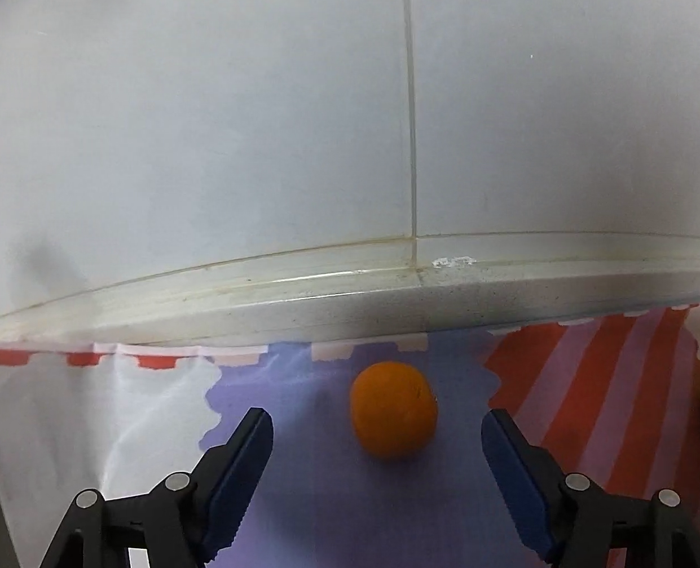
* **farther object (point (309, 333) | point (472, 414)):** point (309, 333)
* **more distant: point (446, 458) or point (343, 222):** point (343, 222)
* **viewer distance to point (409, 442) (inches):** 4.9
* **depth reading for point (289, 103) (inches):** 4.9
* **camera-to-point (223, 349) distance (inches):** 7.4
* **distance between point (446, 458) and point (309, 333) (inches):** 3.8
